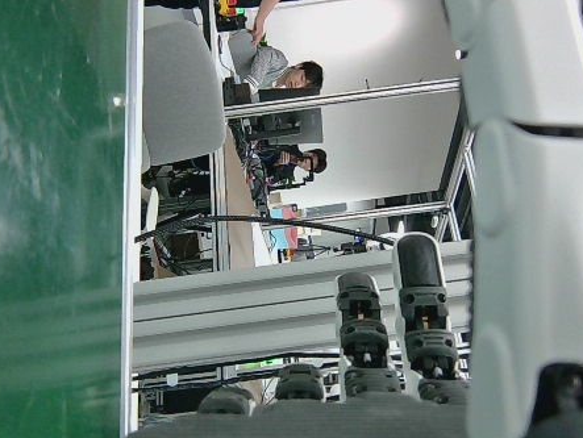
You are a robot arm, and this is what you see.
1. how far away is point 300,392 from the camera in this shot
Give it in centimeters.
21.2 cm
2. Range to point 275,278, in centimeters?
45.0 cm
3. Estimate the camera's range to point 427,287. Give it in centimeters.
22.5 cm
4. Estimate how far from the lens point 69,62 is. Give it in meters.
0.276 m
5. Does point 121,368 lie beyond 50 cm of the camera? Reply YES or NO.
NO
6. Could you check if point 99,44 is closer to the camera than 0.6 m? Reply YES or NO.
YES
